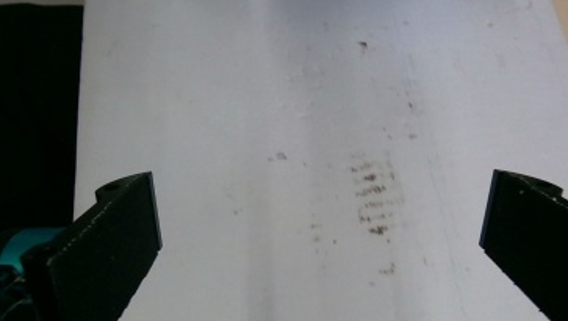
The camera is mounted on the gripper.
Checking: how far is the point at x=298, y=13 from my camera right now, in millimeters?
around 332 millimeters

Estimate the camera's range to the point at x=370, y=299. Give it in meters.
around 0.268 meters

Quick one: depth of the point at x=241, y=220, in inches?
around 10.6 inches

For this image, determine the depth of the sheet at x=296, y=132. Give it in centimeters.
around 29.8 centimeters

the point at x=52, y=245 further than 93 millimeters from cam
no

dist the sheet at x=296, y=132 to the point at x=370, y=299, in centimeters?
around 15.0 centimeters

